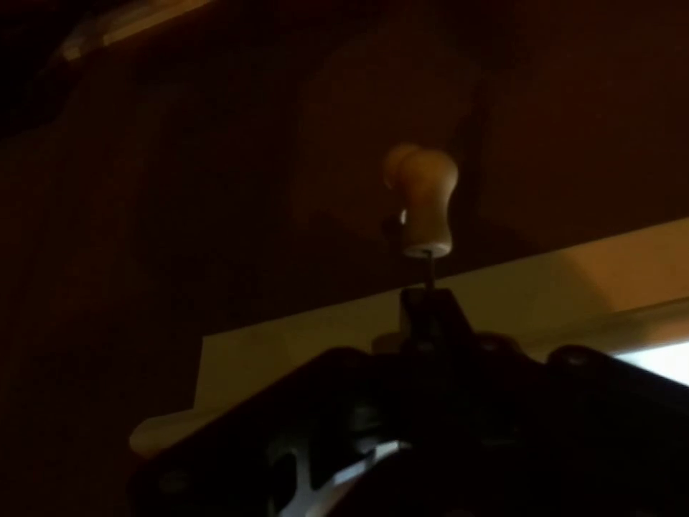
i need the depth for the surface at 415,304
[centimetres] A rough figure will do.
Maybe 16 cm.
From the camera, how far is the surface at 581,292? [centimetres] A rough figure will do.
I'd estimate 29 cm.
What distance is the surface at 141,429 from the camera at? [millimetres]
Maybe 307 mm.
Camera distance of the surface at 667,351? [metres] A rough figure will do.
I'd say 0.25 m.
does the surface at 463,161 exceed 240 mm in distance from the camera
Yes.
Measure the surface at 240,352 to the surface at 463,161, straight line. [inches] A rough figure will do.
I'd say 9 in.
